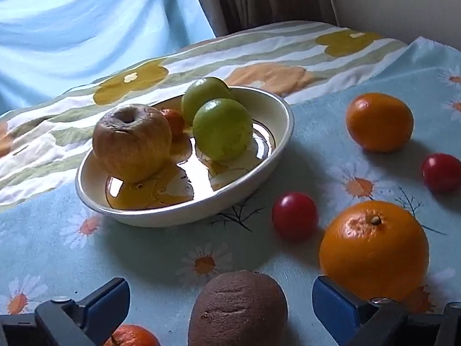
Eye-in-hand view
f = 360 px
Input: Determine which object is narrower in real life: the wrinkled brown apple or the red cherry tomato at x=294, y=212.
(1) the wrinkled brown apple
(2) the red cherry tomato
Output: (2) the red cherry tomato
Input: I need the wrinkled brown apple at the red cherry tomato at x=294, y=212. Do I move it left or right in the picture?
(1) left
(2) right
Output: (2) right
Input: Moving the red cherry tomato at x=294, y=212 toward the cream plate at x=185, y=184: is that a move to the left or to the right in this view?
(1) right
(2) left
Output: (2) left
Input: Tell me whether the red cherry tomato at x=294, y=212 needs to go down or up in the image to reach the wrinkled brown apple.
(1) up
(2) down
Output: (1) up
